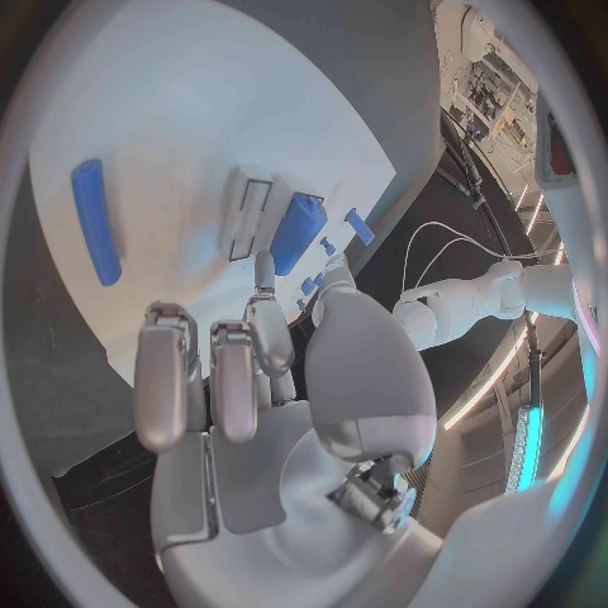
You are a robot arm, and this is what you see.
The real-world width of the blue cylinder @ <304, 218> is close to 3cm.
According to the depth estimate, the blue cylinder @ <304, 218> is 12cm from the camera.
